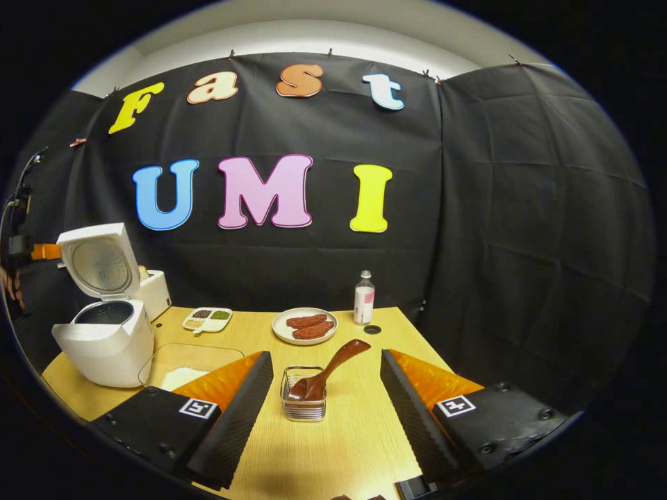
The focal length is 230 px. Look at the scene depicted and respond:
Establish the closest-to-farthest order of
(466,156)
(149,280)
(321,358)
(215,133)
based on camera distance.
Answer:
(321,358), (149,280), (215,133), (466,156)

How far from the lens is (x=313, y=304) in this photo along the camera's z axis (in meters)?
0.91

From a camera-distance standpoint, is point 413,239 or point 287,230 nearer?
point 287,230

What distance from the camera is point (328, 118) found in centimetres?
79.0

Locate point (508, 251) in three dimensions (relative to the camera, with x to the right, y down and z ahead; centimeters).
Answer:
(67.5, 0.2, 66.8)

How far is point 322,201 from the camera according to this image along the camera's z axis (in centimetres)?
84.4

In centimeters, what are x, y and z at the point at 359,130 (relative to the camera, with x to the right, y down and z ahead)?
(11.6, -58.6, 83.2)

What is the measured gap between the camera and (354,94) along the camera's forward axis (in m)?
0.80

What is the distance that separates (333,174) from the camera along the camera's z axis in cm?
83.7

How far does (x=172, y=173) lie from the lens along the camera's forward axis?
0.67 m

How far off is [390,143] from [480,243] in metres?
0.63

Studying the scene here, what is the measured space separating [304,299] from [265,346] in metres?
0.37

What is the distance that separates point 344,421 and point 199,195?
90.5cm

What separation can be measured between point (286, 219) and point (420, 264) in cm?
64.7

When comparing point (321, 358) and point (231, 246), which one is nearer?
point (321, 358)

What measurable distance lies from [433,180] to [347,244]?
0.55 metres

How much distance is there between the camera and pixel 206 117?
647mm

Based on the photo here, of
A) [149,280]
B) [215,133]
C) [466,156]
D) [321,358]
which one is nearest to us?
[321,358]

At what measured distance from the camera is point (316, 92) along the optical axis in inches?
29.62

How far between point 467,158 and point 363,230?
650 mm

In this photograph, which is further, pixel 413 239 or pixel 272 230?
pixel 413 239

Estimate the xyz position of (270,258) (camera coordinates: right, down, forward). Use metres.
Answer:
(-0.241, 0.037, 0.835)

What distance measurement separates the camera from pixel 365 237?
91.0 centimetres
